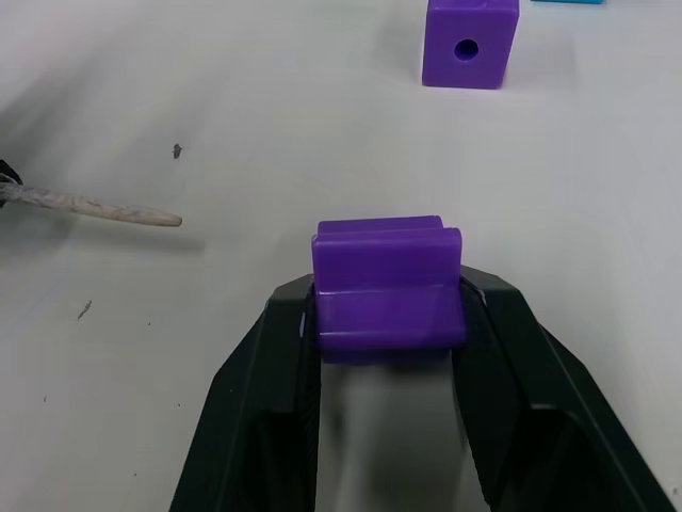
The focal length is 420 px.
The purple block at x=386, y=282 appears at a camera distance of 3 inches.
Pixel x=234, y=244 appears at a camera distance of 5 inches.
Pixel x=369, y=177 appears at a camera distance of 5 inches.
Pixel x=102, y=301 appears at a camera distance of 4 inches.
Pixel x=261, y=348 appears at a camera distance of 3 inches.
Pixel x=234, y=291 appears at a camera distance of 4 inches.
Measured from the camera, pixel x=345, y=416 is 3 inches away.
